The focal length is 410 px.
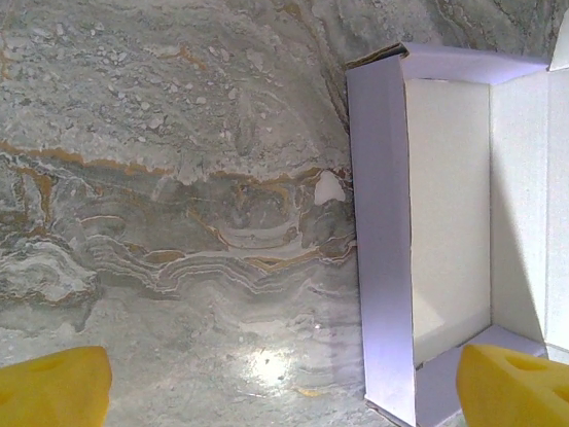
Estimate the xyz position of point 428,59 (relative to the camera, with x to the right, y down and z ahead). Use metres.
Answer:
(0.072, -0.077, 0.203)

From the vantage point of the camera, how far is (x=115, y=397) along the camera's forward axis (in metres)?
0.163

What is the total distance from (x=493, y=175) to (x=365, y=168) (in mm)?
145

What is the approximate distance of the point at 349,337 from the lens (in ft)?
0.774

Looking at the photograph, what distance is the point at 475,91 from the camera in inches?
11.36

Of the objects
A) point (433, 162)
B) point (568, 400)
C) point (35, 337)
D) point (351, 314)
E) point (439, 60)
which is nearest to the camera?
point (568, 400)

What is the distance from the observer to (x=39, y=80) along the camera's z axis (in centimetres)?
14.0

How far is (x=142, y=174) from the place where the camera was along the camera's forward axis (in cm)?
16.3

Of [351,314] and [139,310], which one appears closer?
[139,310]

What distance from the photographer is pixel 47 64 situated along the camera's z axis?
0.141m

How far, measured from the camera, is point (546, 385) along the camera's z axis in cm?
6.9

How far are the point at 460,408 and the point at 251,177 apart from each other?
0.178 meters

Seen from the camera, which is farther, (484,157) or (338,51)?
(484,157)

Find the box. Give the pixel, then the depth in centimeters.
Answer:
[447,227], 28.1 centimeters

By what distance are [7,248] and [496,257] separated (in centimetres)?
31.7

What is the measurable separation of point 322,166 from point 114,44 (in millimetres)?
113

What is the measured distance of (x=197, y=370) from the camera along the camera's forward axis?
18.2cm

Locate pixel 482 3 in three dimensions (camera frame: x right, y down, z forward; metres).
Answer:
(0.139, -0.148, 0.286)
